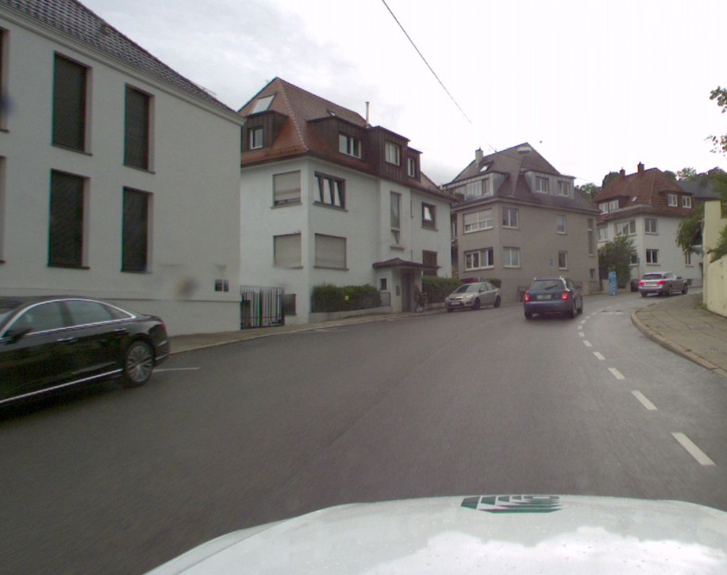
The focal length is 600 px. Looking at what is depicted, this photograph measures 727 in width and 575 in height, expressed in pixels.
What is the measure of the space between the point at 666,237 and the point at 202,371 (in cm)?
5384

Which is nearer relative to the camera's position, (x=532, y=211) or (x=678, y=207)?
(x=532, y=211)

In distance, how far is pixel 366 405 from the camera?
23.9 feet

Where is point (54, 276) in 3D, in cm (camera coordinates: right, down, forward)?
(-703, -31, 1647)

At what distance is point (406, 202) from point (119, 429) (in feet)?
96.2

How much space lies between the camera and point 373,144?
34251mm

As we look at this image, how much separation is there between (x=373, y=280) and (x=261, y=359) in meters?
20.7

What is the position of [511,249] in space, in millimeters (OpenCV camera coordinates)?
(11626, -2912, 45017)

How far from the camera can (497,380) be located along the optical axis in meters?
8.29

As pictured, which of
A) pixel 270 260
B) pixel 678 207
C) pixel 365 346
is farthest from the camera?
pixel 678 207

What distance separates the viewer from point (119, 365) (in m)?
10.3

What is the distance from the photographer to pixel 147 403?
8.92 meters

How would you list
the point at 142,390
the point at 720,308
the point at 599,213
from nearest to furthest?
1. the point at 142,390
2. the point at 720,308
3. the point at 599,213

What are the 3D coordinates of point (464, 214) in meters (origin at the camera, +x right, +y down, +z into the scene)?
(8.40, -5.82, 48.02)

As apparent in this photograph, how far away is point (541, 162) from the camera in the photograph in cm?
4997

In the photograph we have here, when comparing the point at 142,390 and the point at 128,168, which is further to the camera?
the point at 128,168

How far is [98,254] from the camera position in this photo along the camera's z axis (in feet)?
57.5

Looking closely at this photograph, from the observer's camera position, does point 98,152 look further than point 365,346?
Yes

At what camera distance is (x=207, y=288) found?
21.1 metres

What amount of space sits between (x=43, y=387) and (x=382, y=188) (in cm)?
2617

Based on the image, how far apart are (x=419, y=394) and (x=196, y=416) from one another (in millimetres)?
2570

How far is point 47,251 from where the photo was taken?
16.3 m

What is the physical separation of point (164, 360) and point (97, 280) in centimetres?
715
